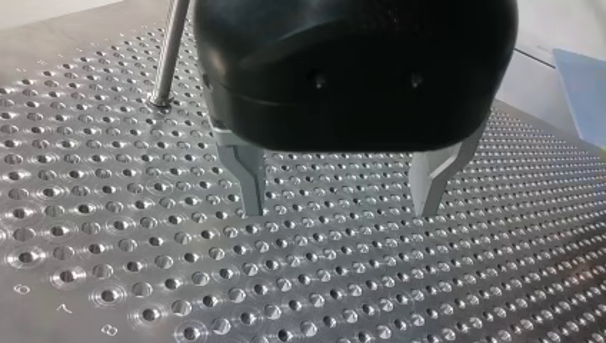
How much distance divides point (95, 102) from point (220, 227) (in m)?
0.14

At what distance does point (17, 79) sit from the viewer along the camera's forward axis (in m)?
0.29

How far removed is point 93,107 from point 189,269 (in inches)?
5.93

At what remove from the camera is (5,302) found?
17.4 centimetres

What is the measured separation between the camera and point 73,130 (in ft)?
0.89

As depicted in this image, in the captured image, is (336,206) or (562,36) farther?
(562,36)

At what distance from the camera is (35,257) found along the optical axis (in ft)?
0.64

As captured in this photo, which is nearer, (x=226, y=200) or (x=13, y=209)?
(x=13, y=209)

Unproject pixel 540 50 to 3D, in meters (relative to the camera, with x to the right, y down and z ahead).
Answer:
(0.606, -0.350, 1.133)

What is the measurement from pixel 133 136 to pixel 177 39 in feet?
0.25

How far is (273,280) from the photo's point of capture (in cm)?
23.7

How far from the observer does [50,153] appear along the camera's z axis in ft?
0.82

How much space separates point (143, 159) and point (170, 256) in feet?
0.27

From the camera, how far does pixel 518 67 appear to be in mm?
1120

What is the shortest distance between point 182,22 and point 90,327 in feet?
0.69

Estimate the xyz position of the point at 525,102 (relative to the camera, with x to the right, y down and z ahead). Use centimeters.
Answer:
(57.7, -22.1, 115.9)

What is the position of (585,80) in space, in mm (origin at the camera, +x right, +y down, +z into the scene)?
(643, -242, 1009)

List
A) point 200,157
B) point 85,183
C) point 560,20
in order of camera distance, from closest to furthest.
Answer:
1. point 85,183
2. point 200,157
3. point 560,20

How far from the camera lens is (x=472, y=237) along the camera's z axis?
350 mm

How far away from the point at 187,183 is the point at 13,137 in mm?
99

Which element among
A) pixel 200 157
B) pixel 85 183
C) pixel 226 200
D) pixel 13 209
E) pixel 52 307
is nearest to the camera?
pixel 52 307

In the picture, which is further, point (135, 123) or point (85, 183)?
point (135, 123)

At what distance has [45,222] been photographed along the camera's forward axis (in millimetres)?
212
